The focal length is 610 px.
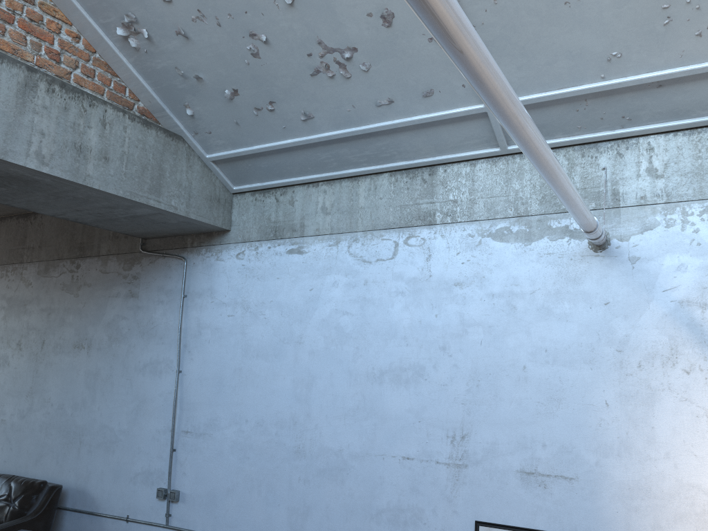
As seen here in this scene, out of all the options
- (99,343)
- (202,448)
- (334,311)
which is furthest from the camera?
(99,343)

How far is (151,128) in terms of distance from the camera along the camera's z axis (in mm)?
4840

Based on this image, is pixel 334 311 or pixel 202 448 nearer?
pixel 334 311

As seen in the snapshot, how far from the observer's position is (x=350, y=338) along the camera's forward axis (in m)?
4.85

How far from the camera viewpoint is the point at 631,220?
399cm

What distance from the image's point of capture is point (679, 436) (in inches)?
145

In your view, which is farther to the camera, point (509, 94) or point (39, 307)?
point (39, 307)

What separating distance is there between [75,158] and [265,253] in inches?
68.8

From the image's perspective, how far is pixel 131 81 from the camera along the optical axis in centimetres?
473

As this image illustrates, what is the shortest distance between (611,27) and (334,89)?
1.82 m

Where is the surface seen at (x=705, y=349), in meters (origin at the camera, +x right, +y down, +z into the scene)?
(2.11, 0.50, 3.68)

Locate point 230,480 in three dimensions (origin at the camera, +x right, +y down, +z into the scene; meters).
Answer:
(-1.05, 1.82, 5.19)

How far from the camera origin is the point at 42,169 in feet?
13.1

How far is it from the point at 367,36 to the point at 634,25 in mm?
1564

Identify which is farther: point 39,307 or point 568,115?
point 39,307

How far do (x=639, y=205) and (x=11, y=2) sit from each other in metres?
4.29

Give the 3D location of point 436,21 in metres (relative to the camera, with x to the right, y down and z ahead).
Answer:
(0.20, -0.59, 1.48)

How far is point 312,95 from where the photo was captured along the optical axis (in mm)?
4439

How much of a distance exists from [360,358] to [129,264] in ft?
9.24

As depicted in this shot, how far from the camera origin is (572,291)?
4.10 metres

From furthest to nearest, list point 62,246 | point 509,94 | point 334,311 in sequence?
1. point 62,246
2. point 334,311
3. point 509,94

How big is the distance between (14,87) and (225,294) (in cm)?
238

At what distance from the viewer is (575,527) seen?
3865 millimetres
